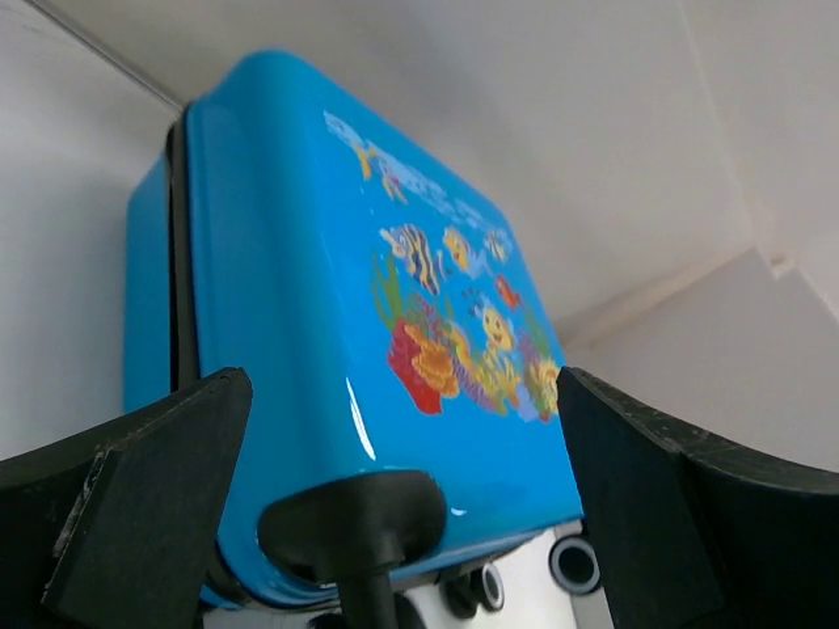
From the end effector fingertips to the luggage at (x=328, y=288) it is 5.8 in.
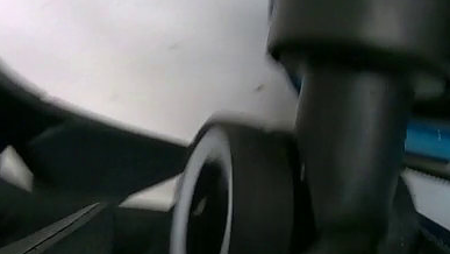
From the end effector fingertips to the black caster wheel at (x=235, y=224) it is 1.6 in.
